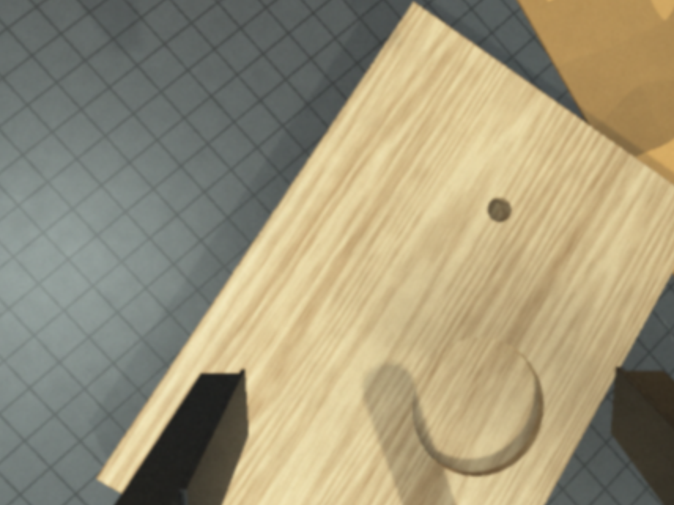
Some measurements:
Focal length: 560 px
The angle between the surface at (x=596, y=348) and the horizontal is 0°.
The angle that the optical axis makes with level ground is 85°.
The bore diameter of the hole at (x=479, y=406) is 4.4 centimeters.
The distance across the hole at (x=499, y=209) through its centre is 0.8 centimeters.
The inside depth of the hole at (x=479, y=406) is 0.4 centimeters.
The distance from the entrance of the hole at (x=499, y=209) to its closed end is 0.9 centimeters.
